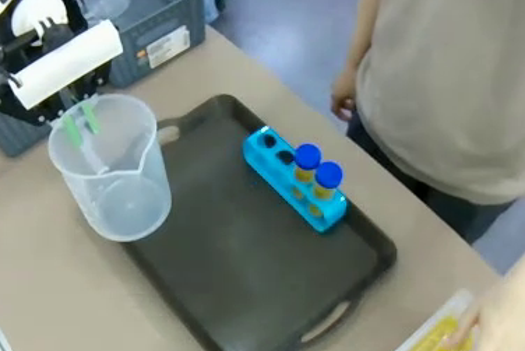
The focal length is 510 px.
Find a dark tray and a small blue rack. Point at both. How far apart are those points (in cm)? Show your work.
Dark tray: at (252, 278), depth ≈ 68.7 cm
Small blue rack: at (267, 150), depth ≈ 70.5 cm
Offset in the image plane ≈ 17.9 cm
Depth offset = 70.5 - 68.7 = 1.8 cm
Straight-line distance = √(offset in the image plane² + depth offset²) = √(17.9² + 1.8²) = 18.0 cm
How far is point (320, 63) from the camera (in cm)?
206.0
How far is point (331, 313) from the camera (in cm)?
65.8
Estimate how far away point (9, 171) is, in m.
0.80
